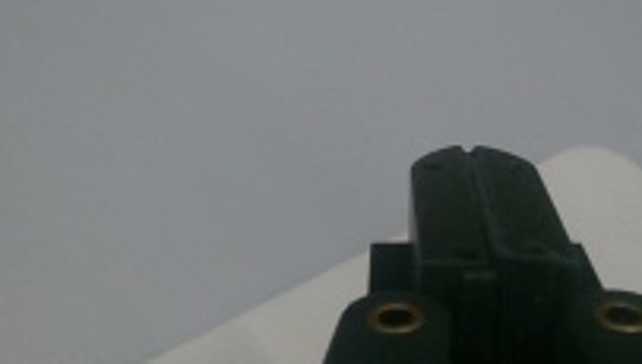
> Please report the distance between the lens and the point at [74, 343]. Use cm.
about 19 centimeters
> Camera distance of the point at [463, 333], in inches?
about 3 inches
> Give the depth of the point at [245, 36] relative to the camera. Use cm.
about 27 centimeters
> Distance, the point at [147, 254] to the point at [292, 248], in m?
about 0.04 meters
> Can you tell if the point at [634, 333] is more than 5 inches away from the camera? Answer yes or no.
no
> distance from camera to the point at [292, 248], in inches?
about 8 inches
